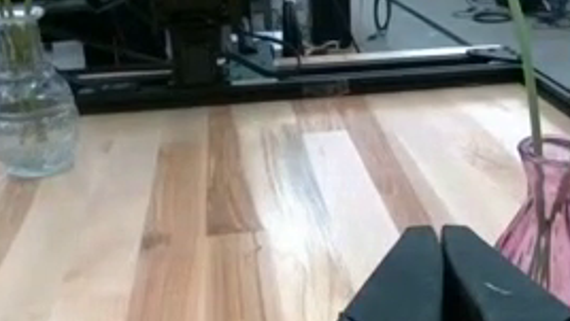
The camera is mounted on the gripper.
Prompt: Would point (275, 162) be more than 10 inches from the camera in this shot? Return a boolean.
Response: true

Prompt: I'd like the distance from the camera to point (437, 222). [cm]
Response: That's 48.7 centimetres.

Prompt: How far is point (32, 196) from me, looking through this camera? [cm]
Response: 57.0 centimetres, roughly.

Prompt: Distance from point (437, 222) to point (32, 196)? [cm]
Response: I'd say 31.8 centimetres.

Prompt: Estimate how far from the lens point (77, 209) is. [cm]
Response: About 54.5 centimetres from the camera.

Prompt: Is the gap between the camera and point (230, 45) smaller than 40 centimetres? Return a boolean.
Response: false

